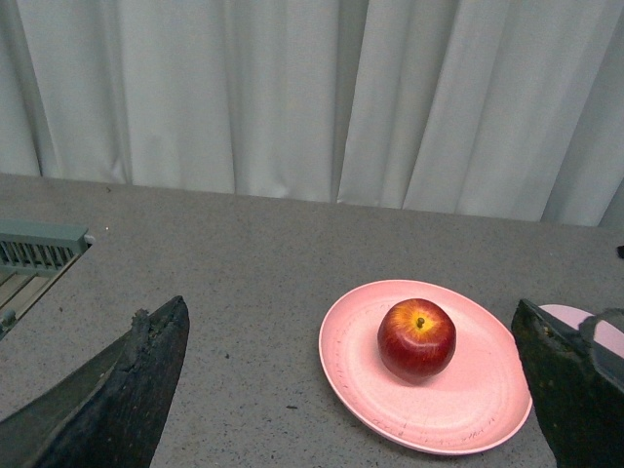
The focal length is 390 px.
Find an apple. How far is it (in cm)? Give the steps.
Pixel: (418, 337)
Edge pixels: (394, 373), (438, 306)
Span in pixels = √((438 − 394)² + (373 − 306)²) = 80 px
Real span ≈ 8.3 cm
Depth = focal length × real span / span in pixels = 390 × 8.3 / 80 = 40.5 cm
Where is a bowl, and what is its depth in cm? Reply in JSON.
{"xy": [570, 314], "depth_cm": 46.5}
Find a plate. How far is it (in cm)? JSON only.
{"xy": [341, 362], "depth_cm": 42.4}
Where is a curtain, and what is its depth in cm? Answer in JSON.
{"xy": [322, 97], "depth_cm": 63.5}
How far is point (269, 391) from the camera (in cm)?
39.7
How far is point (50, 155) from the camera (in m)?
0.755
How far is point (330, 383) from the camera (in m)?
0.377
